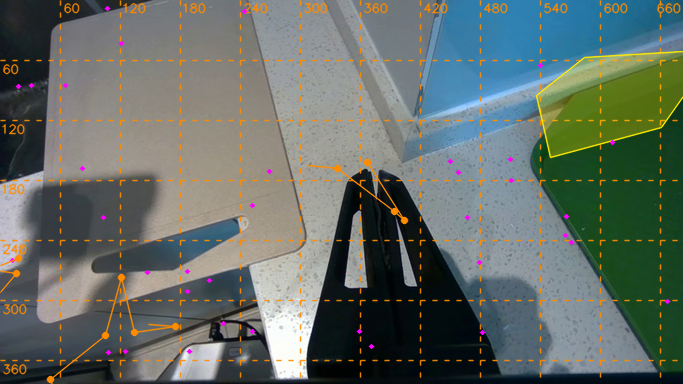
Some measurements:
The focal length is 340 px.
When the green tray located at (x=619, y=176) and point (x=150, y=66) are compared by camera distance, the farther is point (x=150, y=66).
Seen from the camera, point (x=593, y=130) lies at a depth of 32.5 cm.
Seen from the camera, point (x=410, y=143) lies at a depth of 30.6 cm.
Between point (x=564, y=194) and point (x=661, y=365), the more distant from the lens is point (x=564, y=194).
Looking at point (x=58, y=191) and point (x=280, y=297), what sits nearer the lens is point (x=280, y=297).
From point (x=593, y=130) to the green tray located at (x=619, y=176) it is 4.8 cm.
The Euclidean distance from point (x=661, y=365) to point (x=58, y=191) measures 54.8 cm.
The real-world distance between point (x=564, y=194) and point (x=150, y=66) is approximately 47.1 cm.
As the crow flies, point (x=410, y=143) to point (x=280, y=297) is 17.6 cm.
